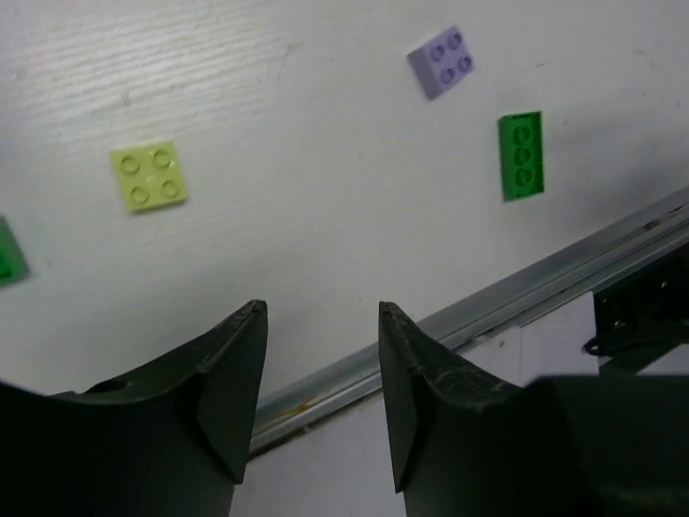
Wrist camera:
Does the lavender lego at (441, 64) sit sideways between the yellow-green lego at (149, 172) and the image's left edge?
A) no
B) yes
A
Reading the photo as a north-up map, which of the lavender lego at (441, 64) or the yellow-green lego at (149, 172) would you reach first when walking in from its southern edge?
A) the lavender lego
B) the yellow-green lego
B
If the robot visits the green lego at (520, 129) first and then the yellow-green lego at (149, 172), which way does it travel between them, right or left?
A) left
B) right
A
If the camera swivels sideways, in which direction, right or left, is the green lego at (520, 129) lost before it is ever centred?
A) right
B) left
B
